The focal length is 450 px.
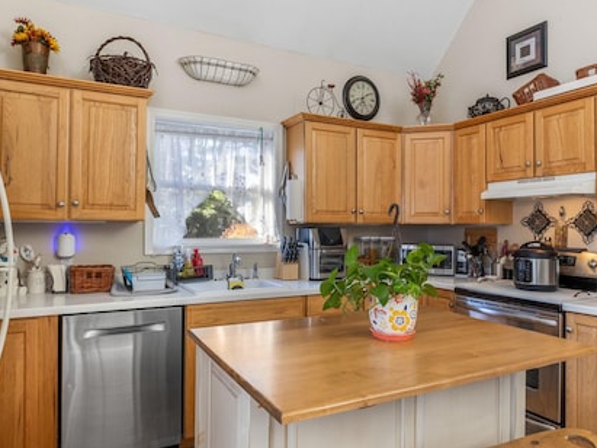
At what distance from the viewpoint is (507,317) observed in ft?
9.32

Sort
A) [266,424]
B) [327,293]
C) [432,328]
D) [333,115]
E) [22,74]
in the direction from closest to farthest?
1. [266,424]
2. [327,293]
3. [432,328]
4. [22,74]
5. [333,115]

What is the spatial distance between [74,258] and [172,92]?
135 cm

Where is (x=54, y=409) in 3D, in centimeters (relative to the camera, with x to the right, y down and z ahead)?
(-126, 96, 231)

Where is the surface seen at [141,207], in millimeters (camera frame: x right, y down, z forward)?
(-981, -103, 2799)

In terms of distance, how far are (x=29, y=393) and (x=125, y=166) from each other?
135cm

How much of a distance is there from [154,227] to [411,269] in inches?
86.6

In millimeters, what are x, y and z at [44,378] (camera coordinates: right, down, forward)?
(-1298, 791, 2281)

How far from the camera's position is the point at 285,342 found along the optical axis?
151cm

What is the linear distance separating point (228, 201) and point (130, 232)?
2.57 feet

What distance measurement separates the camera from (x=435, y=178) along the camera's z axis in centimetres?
371

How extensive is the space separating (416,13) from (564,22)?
1.16 m

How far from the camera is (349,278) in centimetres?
153

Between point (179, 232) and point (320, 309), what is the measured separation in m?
1.19

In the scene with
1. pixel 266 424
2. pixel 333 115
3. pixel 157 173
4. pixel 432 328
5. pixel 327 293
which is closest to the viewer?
pixel 266 424

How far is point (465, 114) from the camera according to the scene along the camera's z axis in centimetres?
403

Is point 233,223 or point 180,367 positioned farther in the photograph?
point 233,223

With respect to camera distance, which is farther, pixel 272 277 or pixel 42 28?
pixel 272 277

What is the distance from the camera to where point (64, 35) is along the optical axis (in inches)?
117

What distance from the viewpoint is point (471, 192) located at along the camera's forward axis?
11.6ft

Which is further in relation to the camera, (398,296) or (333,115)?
(333,115)

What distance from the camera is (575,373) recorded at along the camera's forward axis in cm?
245

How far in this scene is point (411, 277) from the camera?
153 centimetres
